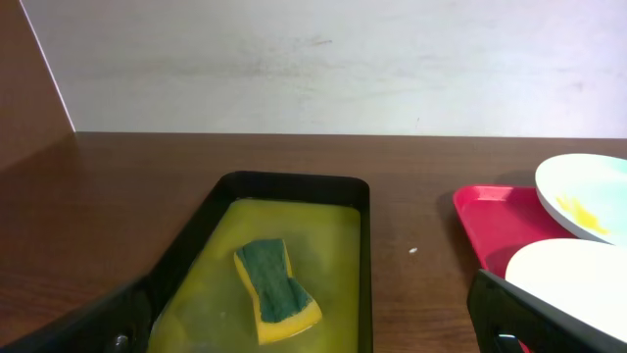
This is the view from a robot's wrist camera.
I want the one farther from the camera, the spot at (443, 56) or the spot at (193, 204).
the spot at (443, 56)
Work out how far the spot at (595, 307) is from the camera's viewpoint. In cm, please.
28 cm
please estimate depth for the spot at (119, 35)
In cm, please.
55 cm
